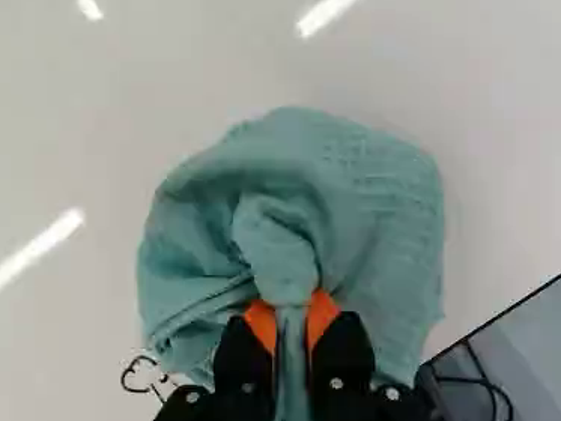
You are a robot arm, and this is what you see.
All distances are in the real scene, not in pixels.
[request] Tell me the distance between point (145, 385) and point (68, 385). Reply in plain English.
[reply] Estimated: 2.1 inches.
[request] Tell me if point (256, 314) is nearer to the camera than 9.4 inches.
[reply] Yes.
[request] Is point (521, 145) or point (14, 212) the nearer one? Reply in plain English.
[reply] Point (521, 145) is in front.
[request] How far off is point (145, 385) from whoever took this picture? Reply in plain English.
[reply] Point (145, 385) sits about 8.6 inches away.
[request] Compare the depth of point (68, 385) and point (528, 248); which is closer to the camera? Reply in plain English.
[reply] Point (528, 248) is in front.
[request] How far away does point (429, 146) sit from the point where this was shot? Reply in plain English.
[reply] It's roughly 7.8 inches from the lens.
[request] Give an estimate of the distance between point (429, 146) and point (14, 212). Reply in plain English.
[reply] Straight line: 10.2 inches.
